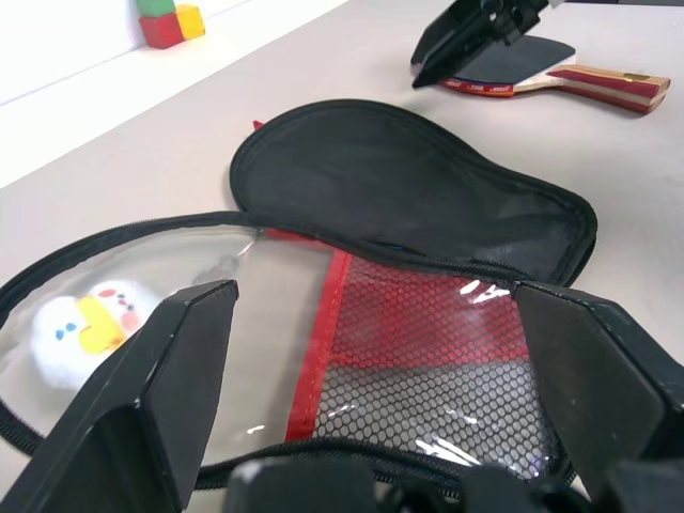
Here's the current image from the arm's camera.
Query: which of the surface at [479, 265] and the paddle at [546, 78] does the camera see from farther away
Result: The paddle at [546, 78].
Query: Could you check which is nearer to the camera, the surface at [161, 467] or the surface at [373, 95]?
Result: The surface at [161, 467].
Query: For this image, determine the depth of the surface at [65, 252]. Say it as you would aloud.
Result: Ten inches.
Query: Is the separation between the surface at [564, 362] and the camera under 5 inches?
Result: Yes.
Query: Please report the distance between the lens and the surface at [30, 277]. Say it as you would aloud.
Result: Nine inches.
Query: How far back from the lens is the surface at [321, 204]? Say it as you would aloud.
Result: Eleven inches.
